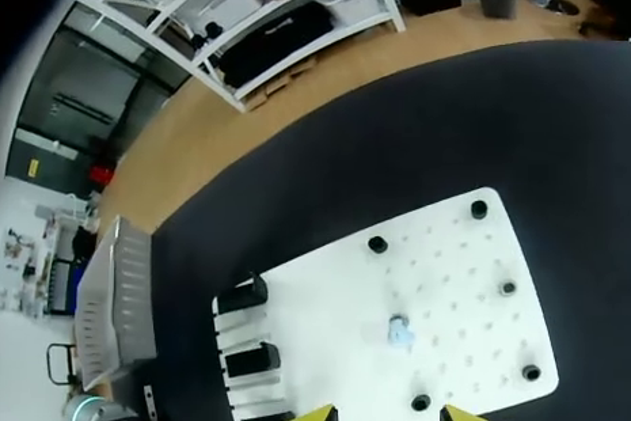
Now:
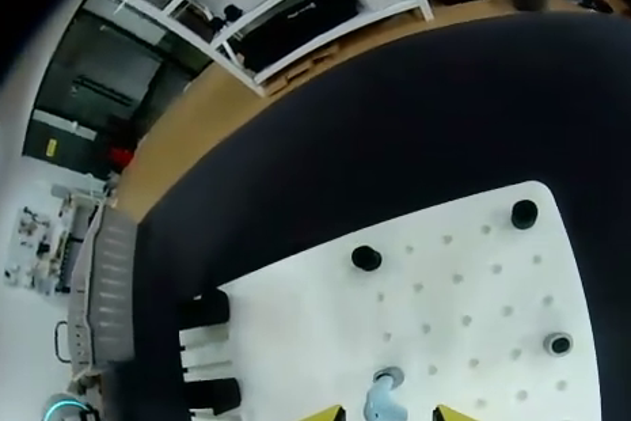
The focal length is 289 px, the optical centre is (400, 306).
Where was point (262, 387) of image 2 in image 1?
[299, 348]
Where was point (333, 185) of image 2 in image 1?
[346, 196]
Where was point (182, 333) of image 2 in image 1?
[217, 320]
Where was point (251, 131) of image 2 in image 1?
[267, 152]
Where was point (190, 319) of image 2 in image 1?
[229, 305]
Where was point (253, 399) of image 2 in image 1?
[291, 360]
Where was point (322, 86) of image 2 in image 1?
[326, 117]
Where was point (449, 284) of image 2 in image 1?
[433, 258]
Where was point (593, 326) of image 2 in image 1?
[533, 277]
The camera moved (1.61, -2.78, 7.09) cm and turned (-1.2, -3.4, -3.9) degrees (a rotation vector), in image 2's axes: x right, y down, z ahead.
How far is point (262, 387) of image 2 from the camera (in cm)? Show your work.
Same point in image 1: (299, 348)
Lens distortion: too large to triangulate
Estimated depth ~ 16.7 cm
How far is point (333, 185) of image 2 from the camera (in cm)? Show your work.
Same point in image 1: (346, 196)
Lens distortion: too large to triangulate
Estimated depth ~ 16.9 cm
